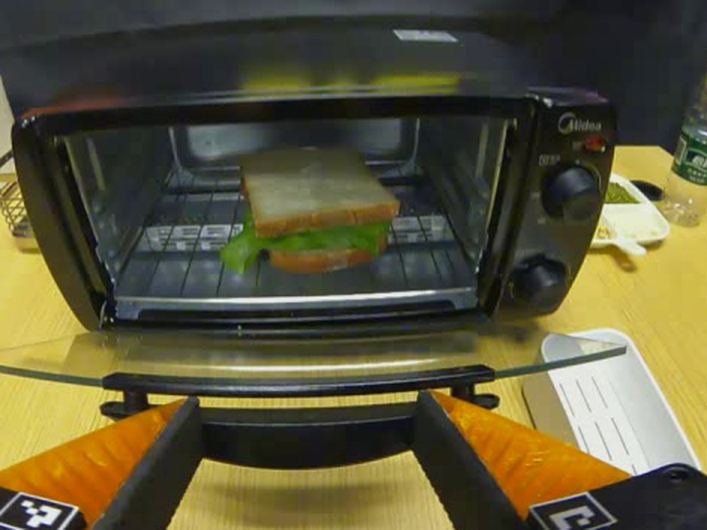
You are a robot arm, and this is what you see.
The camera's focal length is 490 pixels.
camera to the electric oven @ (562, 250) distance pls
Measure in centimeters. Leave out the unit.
27.4
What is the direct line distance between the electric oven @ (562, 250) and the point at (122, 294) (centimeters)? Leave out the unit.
28.1
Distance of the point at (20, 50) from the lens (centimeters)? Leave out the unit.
49.7
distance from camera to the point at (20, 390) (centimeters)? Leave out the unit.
26.0
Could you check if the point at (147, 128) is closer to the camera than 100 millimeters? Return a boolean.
false
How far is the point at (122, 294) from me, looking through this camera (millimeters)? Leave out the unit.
290
